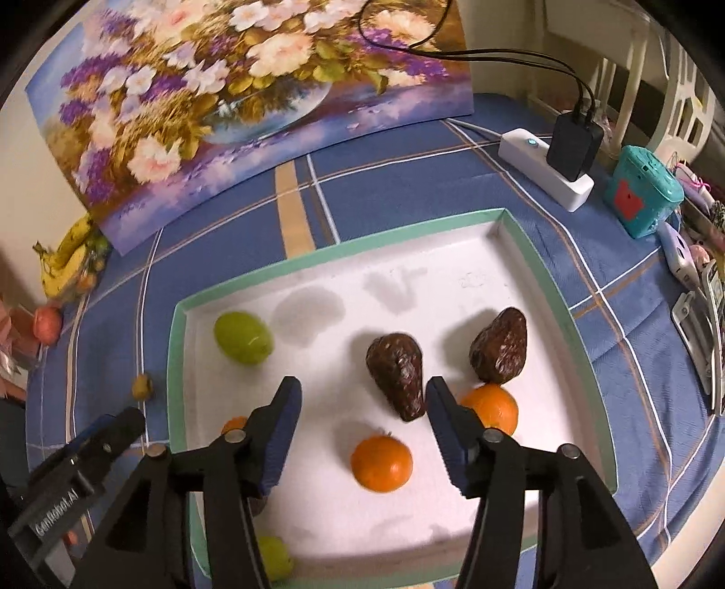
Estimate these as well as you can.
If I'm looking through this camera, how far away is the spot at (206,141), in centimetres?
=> 25.3cm from the camera.
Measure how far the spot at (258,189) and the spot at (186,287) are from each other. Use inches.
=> I'd say 5.6in.
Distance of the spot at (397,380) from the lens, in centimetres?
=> Estimated at 15.2cm.
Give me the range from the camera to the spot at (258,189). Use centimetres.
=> Looks like 29.4cm.
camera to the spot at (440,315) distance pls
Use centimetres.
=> It's about 19.1cm away.
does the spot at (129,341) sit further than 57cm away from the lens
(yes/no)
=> No
